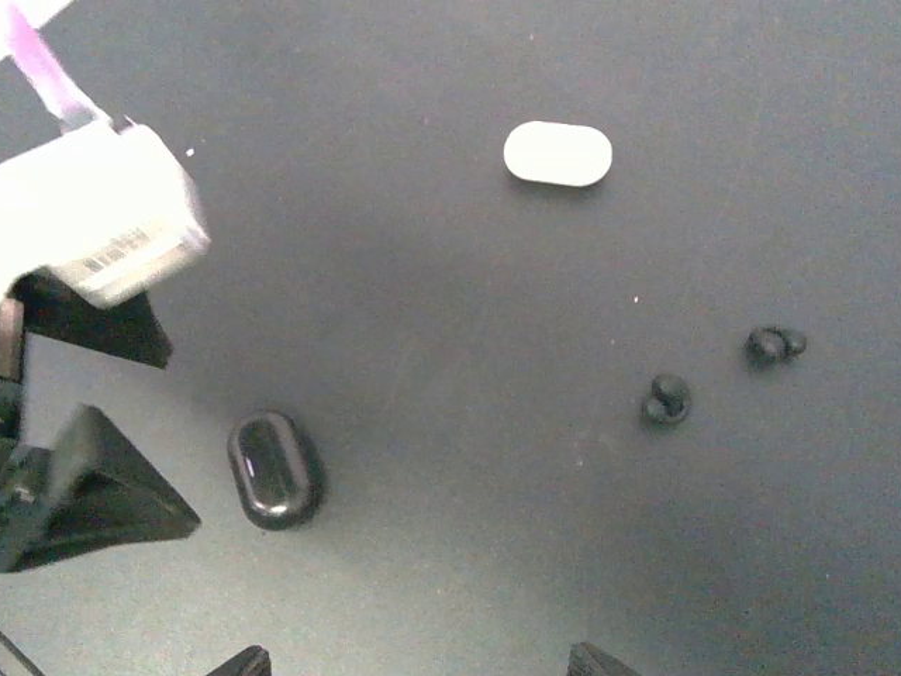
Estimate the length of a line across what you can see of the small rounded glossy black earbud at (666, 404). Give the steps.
Actual size ≈ 2.5 cm
Opposite edges: (662, 423), (674, 377)
Size in the image = √((674 − 662)² + (423 − 377)²) = 48 px
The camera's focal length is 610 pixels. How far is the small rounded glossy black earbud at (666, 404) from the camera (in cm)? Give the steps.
Depth = focal length × actual size / size in the image = 610 × 2.5 / 48 = 31.8 cm
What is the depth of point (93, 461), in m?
0.19
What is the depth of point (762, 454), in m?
0.30
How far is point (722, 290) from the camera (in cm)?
34.3
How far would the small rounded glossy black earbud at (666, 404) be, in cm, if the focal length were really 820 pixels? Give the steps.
Depth = focal length × actual size / size in the image = 820 × 2.5 / 48 = 42.7 cm
